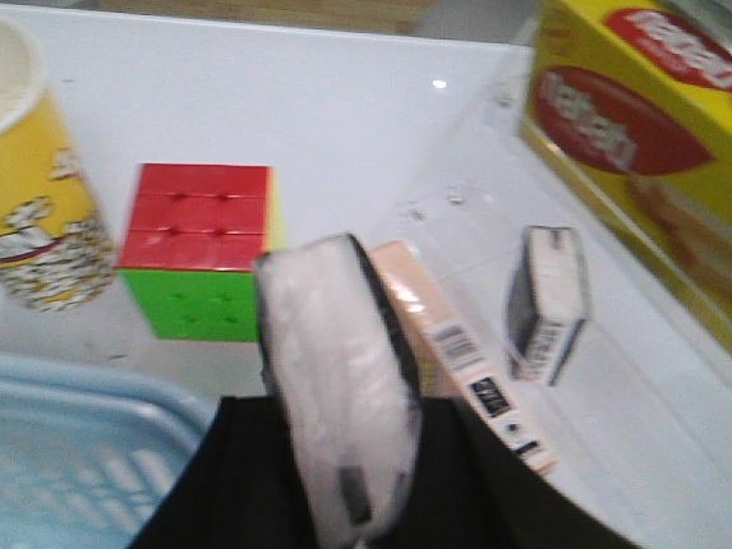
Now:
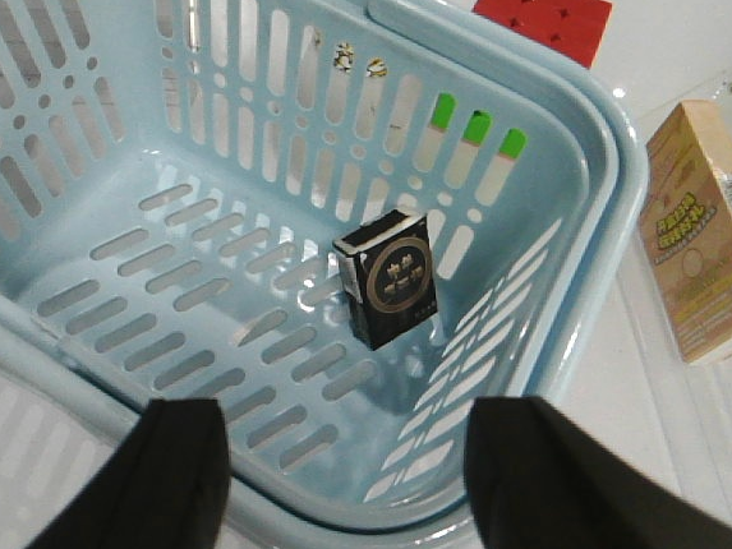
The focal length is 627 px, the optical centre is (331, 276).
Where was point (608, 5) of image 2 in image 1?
[265, 170]
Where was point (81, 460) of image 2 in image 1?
out of view
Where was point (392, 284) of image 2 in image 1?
out of view
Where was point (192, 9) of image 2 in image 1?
out of view
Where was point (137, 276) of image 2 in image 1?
out of view
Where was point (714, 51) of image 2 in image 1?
[421, 132]
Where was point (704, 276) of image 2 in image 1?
hidden
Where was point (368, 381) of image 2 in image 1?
out of view
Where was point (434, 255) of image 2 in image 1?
hidden
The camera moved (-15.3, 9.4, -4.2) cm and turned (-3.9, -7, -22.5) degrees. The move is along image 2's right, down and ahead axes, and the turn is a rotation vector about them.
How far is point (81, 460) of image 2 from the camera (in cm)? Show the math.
Same point in image 1: out of view, so can't triangulate
Estimated depth ≈ 35.5 cm
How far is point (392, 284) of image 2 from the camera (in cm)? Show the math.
Same point in image 1: out of view, so can't triangulate
Estimated depth ≈ 36.5 cm
